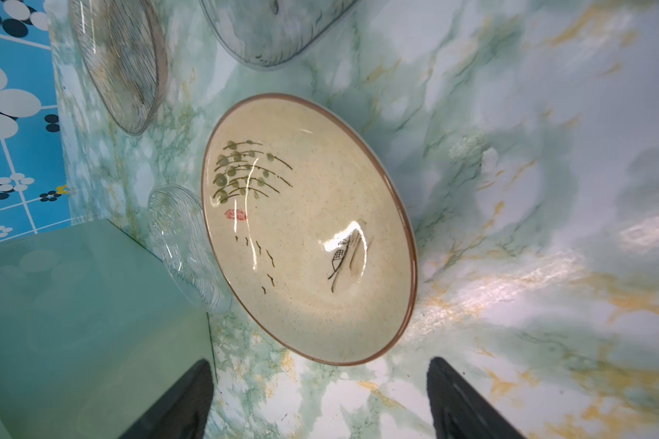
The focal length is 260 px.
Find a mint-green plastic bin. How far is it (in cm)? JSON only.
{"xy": [77, 332], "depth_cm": 25.4}
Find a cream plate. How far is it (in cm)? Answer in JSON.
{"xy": [309, 230], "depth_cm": 19.0}
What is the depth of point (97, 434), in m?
0.265
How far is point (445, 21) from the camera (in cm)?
11.4
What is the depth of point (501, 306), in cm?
13.7
